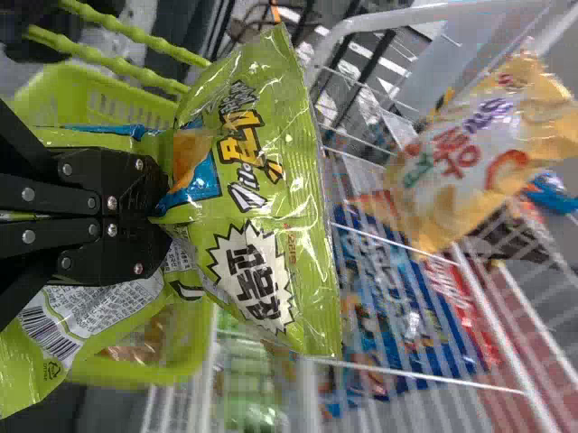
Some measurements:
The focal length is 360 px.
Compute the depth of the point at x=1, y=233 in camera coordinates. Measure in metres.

0.092 metres

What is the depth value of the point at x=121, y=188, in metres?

0.142 metres

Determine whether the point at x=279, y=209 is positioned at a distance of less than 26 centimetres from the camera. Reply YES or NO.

YES

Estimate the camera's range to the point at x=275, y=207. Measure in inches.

5.8 inches

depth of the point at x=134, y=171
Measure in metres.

0.148 metres

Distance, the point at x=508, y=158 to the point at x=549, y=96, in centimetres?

8.6 centimetres

